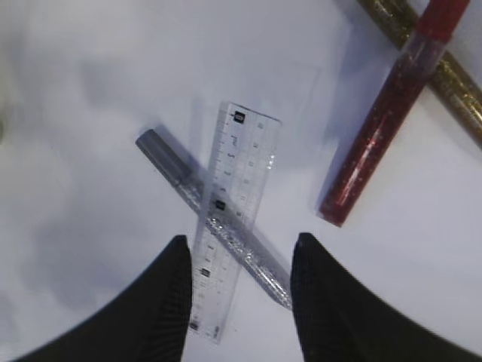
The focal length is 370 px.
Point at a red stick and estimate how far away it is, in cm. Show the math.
Location: (392, 121)
Opposite edges: (377, 99), (406, 115)
Apparent span = √((406 − 377)² + (115 − 99)²) = 33 px
True span ≈ 1.3 cm
Distance from the camera = focal length × true span ÷ apparent span = 370 × 1.3 ÷ 33 = 14.6 cm
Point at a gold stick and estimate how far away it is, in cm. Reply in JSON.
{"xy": [452, 79], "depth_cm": 15.2}
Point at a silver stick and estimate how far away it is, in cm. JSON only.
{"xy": [188, 181], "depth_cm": 20.4}
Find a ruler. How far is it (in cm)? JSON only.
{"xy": [233, 196], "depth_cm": 21.0}
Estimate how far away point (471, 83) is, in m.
0.153
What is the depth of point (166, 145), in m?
0.205
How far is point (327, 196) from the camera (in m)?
0.187
